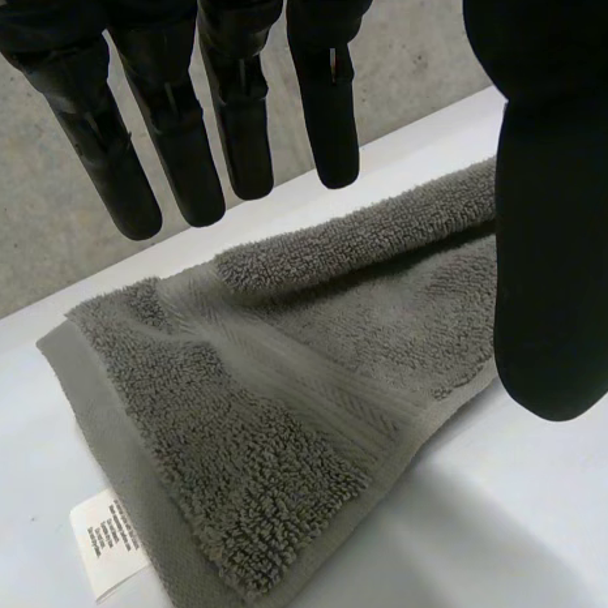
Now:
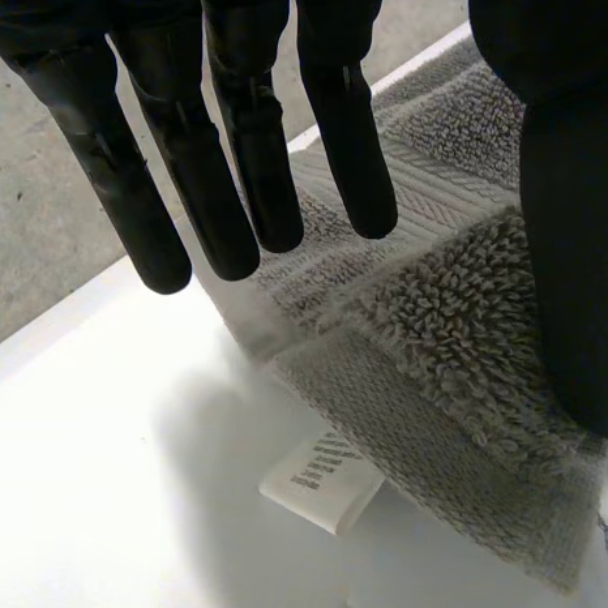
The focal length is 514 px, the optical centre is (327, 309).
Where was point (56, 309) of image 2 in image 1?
[139, 257]
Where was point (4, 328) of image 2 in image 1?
[98, 263]
